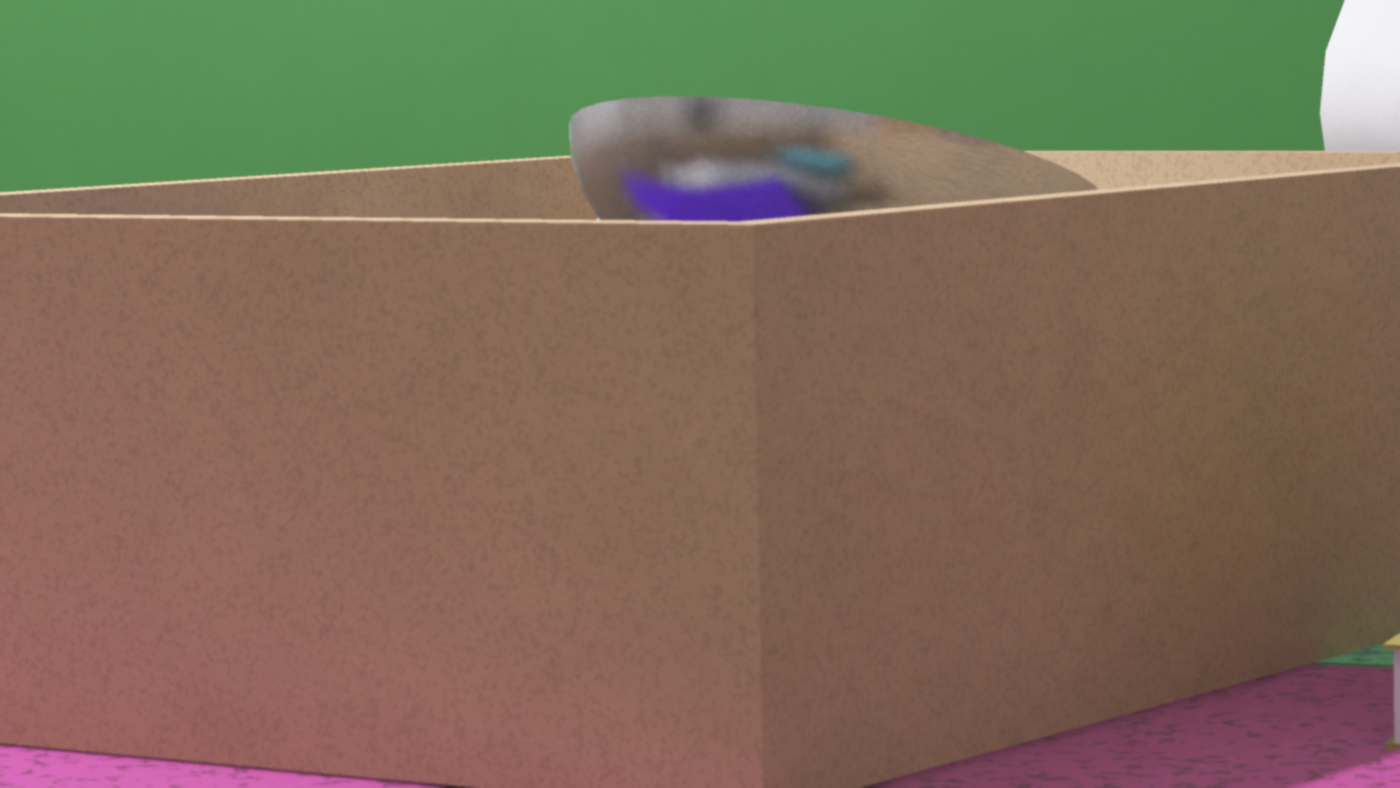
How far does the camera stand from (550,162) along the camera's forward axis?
1407mm

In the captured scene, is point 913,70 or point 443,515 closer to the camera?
point 443,515

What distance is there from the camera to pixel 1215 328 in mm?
1134

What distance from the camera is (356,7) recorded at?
6.395 feet

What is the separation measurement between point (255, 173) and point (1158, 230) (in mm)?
901

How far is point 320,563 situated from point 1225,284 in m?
0.238

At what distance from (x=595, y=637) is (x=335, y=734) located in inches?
2.91

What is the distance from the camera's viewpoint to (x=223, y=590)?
1.054m

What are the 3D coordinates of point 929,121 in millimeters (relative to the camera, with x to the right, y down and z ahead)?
(91, -108, 1913)

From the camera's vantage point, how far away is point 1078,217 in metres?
1.079

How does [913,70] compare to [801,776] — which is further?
[913,70]

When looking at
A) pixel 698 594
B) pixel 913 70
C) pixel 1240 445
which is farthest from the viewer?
pixel 913 70

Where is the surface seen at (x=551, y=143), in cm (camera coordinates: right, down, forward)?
(-6.0, -10.1, 194.0)

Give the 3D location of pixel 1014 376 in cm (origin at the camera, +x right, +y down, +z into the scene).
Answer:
(6.9, -0.4, 105.7)

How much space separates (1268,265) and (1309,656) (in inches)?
3.90

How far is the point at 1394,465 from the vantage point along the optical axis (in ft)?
3.990

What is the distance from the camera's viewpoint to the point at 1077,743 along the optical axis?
1.067 m

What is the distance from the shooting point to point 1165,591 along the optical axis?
1118 millimetres

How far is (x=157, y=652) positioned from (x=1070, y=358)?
21.4 centimetres

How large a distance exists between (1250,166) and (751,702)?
41.1 centimetres

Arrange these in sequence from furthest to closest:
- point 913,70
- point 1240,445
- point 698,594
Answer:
point 913,70 → point 1240,445 → point 698,594

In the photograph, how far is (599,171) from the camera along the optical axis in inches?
46.20
